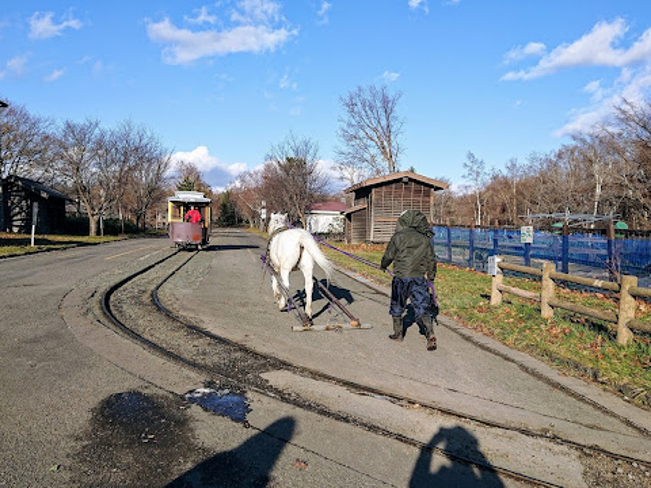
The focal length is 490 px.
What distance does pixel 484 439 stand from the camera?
4.44 meters

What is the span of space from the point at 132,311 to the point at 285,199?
39983 mm

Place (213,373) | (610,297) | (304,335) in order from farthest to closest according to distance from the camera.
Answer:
(610,297), (304,335), (213,373)

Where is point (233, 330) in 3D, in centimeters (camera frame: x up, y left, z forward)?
(-144, 153, 824)

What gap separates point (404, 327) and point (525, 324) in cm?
231

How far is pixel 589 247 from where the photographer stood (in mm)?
13224

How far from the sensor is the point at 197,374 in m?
5.77

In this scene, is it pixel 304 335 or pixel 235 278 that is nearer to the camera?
pixel 304 335

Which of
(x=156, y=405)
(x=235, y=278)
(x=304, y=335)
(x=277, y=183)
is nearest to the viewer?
(x=156, y=405)

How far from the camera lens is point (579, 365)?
6.63 m

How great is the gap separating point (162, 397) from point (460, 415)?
2997mm

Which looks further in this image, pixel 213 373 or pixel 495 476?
pixel 213 373

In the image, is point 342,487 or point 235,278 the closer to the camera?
point 342,487

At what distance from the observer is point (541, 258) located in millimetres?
15213

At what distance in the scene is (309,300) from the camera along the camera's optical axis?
344 inches

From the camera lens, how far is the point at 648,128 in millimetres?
30185

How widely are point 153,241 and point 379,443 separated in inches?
1525

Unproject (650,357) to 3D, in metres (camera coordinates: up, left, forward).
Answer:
(-1.55, -4.43, 6.78)

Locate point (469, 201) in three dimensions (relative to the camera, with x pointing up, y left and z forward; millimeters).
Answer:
(6769, -22880, 78511)

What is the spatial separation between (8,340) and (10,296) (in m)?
4.52

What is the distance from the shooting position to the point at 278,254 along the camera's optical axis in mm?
9368

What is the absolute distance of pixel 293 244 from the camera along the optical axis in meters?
9.12

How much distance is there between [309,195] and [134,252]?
23613 millimetres
